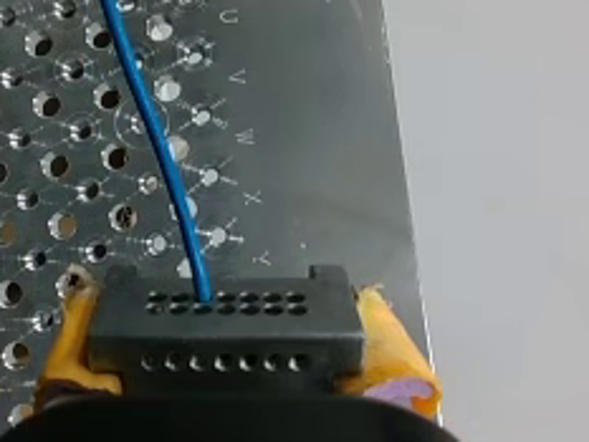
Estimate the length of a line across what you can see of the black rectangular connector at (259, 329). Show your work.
True size ≈ 4.1 cm
Edges: (92, 329), (360, 329)
Size in pixels = 360 − 92 = 268 px
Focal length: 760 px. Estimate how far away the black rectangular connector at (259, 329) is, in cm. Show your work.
Distance = focal length × true size ÷ size in pixels = 760 × 4.1 ÷ 268 = 11.6 cm
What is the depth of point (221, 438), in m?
0.08
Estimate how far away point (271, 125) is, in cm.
24.9
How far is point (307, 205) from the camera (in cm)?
24.8
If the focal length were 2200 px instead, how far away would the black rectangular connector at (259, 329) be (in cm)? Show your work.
Distance = focal length × true size ÷ size in pixels = 2200 × 4.1 ÷ 268 = 33.7 cm
